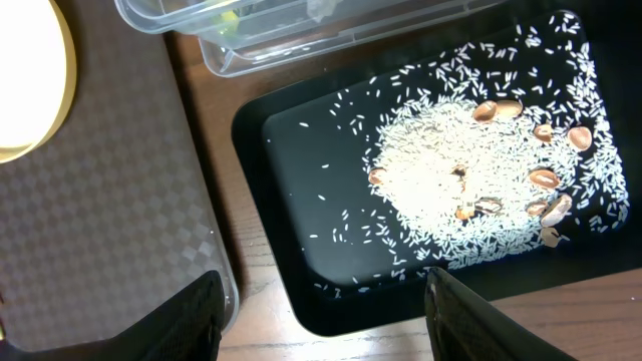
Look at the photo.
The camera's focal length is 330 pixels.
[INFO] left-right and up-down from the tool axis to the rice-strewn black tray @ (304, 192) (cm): 1.2 to the left; 5.2 down
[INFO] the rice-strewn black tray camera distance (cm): 27.3
